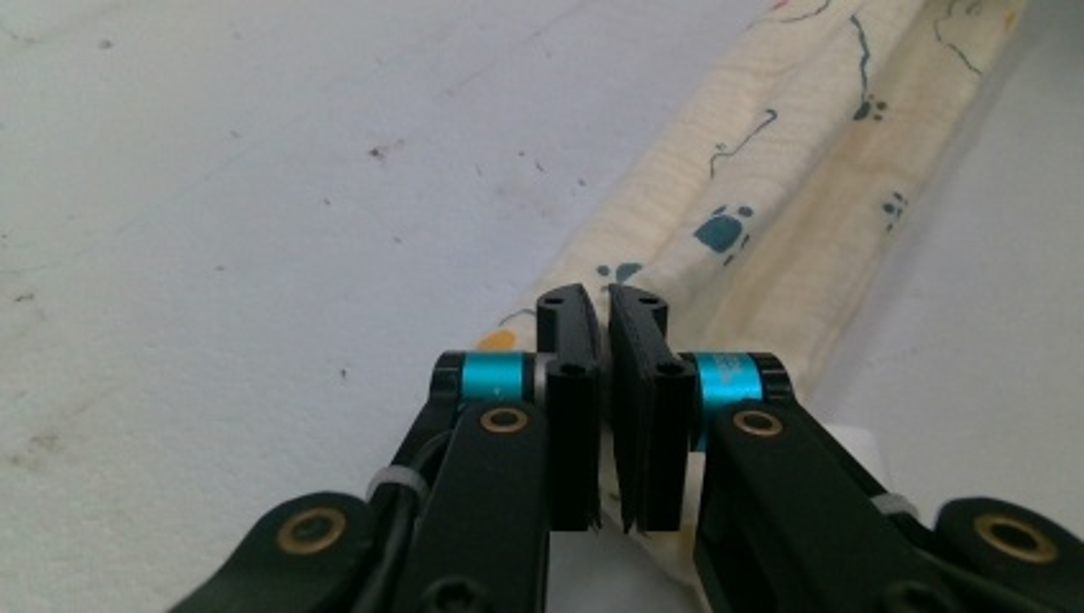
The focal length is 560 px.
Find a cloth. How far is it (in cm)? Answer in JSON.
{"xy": [750, 218], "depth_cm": 14.2}
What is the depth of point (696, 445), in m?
0.081
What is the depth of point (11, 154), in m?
0.205
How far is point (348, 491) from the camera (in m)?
0.132
